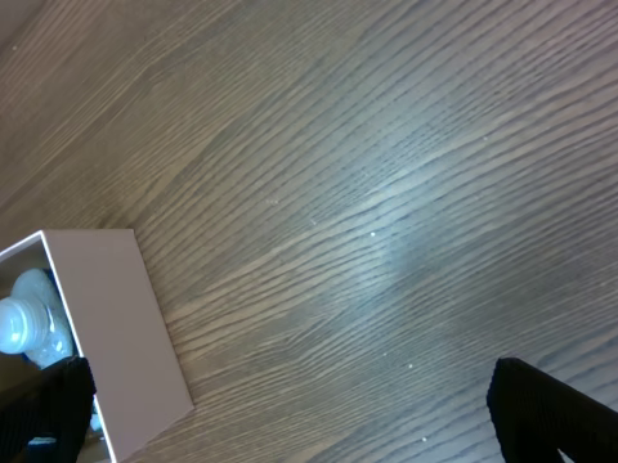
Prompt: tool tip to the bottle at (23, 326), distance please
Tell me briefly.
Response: Something like 284 mm.

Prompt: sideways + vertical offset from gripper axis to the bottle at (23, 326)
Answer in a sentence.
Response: Go 192 mm to the left and 119 mm down.

